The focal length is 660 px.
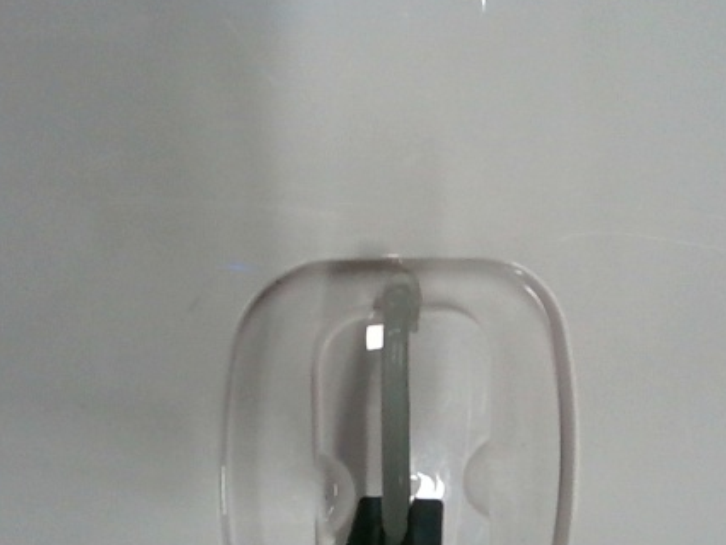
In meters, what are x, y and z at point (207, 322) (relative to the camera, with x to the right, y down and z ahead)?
(-0.047, 0.016, 0.209)

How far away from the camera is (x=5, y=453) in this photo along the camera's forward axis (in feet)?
0.65

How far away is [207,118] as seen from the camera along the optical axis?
0.21 metres

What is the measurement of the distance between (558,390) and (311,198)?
0.353ft

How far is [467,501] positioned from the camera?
0.720 ft

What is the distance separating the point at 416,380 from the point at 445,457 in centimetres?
2.8

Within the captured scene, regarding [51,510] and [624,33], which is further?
[624,33]

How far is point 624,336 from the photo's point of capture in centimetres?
22.8

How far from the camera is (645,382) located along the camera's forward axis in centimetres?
22.9

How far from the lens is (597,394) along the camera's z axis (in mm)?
227

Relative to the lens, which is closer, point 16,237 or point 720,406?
point 16,237

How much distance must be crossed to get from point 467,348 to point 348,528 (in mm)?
70

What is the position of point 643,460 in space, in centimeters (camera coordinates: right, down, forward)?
(10.3, 6.9, 22.9)

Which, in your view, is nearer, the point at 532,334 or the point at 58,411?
the point at 58,411

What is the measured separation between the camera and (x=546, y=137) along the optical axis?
8.76 inches

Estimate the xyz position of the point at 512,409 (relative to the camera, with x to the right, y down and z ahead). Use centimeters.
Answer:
(5.2, 4.8, 22.3)

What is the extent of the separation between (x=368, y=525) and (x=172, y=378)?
0.09 m

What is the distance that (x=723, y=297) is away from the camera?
231 millimetres

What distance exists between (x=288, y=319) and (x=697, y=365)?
0.15m

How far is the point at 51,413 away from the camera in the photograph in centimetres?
20.1

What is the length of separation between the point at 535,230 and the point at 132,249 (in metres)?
0.13
